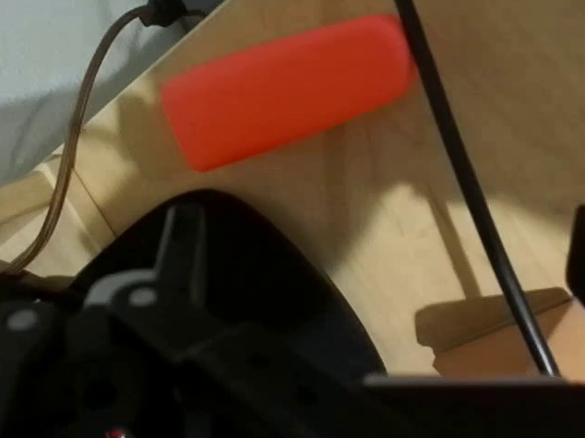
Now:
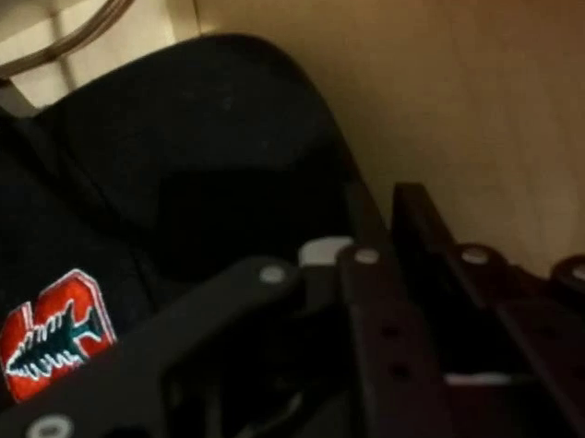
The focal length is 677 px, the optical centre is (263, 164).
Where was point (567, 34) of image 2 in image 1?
[304, 178]
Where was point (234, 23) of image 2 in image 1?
[125, 211]
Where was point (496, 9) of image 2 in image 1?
[265, 172]
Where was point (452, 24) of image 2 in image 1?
[247, 185]
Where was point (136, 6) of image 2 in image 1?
[60, 221]
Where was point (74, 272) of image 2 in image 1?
hidden
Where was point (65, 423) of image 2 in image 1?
on the gripper
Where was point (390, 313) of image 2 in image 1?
on the gripper
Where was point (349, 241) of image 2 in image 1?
on the gripper
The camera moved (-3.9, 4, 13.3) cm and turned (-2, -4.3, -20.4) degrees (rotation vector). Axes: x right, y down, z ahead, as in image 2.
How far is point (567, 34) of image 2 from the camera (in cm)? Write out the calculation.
Same point in image 1: (304, 178)
Lens distortion: small
With the camera's turn undone = (304, 178) rotated by (2, 4.3, 20.4) degrees = (351, 177)
Parallax in x = 351 - 567 = -216 px
Pixels from centre = 351 - 263 = 88 px
Depth = (focal length × move right - pixels from centre × move ahead) / parallax = (677 × (-3.9) - 88 × 13.3) / (-216) = (-2640.3 - 1170.4) / (-216) = -3810.7 / (-216) = 17.6 cm
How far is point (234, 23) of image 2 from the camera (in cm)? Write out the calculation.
Same point in image 1: (125, 211)
Lens distortion: small
With the camera's turn undone = (125, 211) rotated by (2, 4.3, 20.4) degrees = (173, 146)
Parallax in y = 146 - 23 = 123 px
Pixels from centre = 146 - 164 = -18 px
Depth = (focal length × move down - pixels from centre × move ahead) / parallax = (677 × 4 - (-18) × 13.3) / 123 = (2708 - (-239.4)) / 123 = 2947.4 / 123 = 24.0 cm
